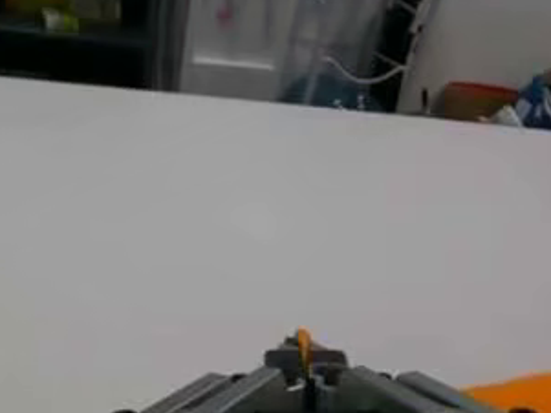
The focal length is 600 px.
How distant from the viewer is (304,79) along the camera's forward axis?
191.2 cm

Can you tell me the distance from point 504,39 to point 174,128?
2.135 m

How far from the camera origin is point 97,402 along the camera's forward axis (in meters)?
0.281

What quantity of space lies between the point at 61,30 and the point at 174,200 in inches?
51.87

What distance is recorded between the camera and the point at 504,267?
0.458 m

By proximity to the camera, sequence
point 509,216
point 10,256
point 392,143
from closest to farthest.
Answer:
1. point 10,256
2. point 509,216
3. point 392,143

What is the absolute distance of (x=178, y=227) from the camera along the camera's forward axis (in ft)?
1.353

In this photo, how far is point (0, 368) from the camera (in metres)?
0.287

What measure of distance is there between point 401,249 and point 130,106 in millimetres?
279

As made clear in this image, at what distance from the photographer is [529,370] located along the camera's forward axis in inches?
14.42

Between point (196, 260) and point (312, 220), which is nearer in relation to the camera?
point (196, 260)

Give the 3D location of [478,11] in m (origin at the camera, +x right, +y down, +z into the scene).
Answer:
(0.757, -0.726, 2.244)

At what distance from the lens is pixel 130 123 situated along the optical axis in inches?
20.67

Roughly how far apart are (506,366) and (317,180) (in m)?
0.216

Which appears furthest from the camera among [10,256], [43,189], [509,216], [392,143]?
[392,143]

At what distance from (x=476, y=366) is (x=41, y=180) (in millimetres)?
317

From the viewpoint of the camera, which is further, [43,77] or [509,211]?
[43,77]

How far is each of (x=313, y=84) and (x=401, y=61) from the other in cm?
30.5

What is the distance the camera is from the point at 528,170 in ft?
2.055

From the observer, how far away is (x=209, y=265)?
0.385 m

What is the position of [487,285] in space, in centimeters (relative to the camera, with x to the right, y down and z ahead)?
(15.3, 5.8, 43.4)

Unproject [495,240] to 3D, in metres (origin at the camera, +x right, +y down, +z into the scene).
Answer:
(0.179, 0.028, 0.489)

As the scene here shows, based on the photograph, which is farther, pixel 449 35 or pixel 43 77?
pixel 449 35
